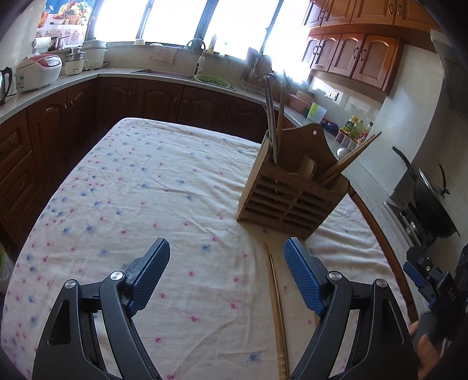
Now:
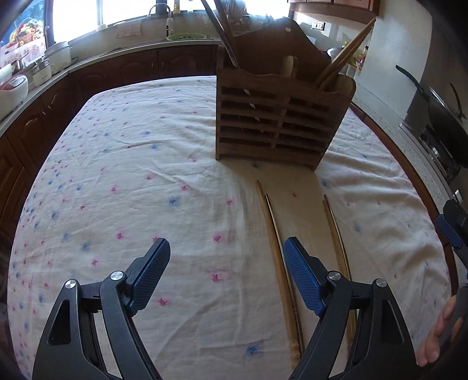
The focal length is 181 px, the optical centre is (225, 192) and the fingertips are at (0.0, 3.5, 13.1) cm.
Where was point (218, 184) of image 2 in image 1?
[237, 241]
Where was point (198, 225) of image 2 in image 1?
[223, 269]
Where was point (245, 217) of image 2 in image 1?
[255, 267]
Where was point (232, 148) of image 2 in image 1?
[251, 216]
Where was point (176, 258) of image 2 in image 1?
[206, 289]
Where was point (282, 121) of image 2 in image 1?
[292, 205]
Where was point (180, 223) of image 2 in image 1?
[210, 265]
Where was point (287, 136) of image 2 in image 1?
[292, 215]
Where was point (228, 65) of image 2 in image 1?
[270, 161]
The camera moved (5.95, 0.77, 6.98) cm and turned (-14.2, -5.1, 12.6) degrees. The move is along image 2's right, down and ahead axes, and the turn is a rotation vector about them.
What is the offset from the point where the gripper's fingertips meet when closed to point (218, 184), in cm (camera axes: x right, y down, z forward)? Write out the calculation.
In image 1: (237, 241)
Lens distortion: small
Without the rotation = (237, 241) rotated by (14.2, 5.1, -12.6) degrees = (258, 190)
Disparity in x = 258 - 218 = 40 px
Pixels from centre = 258 - 225 = 33 px
Depth = (focal length × move right - pixels from centre × move ahead) / disparity = (181 × 5.95 - 33 × 6.98) / 40 = (1076.95 - 230.34) / 40 = 846.61 / 40 = 21.2 cm
Right of the camera = (x - centre x) × depth / focal length = (218 - 225) × 21.2 / 181 = -0.8 cm
Down from the camera = (y - centre y) × depth / focal length = (184 - 192) × 21.2 / 181 = -0.9 cm
From the fingertips = (right, down, depth) - fingertips = (-0.8, -0.9, 21.2) - (0.0, 3.5, 13.1) = (-0.8, -4.4, 8.1) cm
Between the fingers? no
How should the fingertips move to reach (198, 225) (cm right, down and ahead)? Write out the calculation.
In image 1: (223, 269)
Lens distortion: small
Without the rotation = (223, 269) rotated by (14.2, 5.1, -12.6) degrees = (250, 218)
Disparity in x = 250 - 198 = 52 px
Pixels from centre = 250 - 225 = 25 px
Depth = (focal length × move right - pixels from centre × move ahead) / disparity = (181 × 5.95 - 25 × 6.98) / 52 = (1076.95 - 174.5) / 52 = 902.45 / 52 = 17.4 cm
Right of the camera = (x - centre x) × depth / focal length = (198 - 225) × 17.4 / 181 = -2.6 cm
Down from the camera = (y - centre y) × depth / focal length = (225 - 192) × 17.4 / 181 = 3.2 cm
From the fingertips = (right, down, depth) - fingertips = (-2.6, 3.2, 17.4) - (0.0, 3.5, 13.1) = (-2.6, -0.3, 4.3) cm
Between the fingers? no
